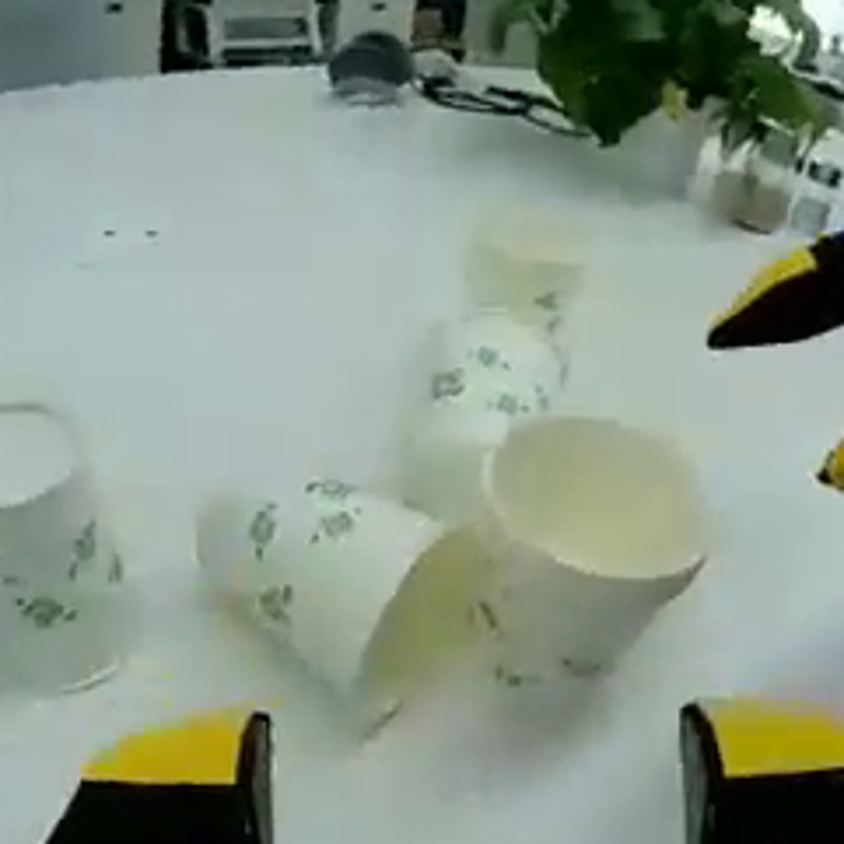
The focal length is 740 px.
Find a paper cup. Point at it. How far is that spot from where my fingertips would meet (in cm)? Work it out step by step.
Where the fingertips would meet: pixel (454, 656), depth ≈ 12.4 cm
Paper cup: pixel (597, 527), depth ≈ 24.3 cm
Ahead = object depth − fingertip depth = 24.3 − 12.4 = 11.9 cm
Right of the fingertips ≈ 4.6 cm
Down from the fingertips ≈ 0.2 cm
Straight-line distance = √(ahead² + right² + down²) = √(11.9² + 4.6² + 0.2²) = 12.8 cm
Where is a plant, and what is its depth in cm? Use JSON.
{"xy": [635, 36], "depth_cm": 69.0}
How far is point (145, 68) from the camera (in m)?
2.507
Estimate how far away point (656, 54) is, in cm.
72.4
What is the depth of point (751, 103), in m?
0.743
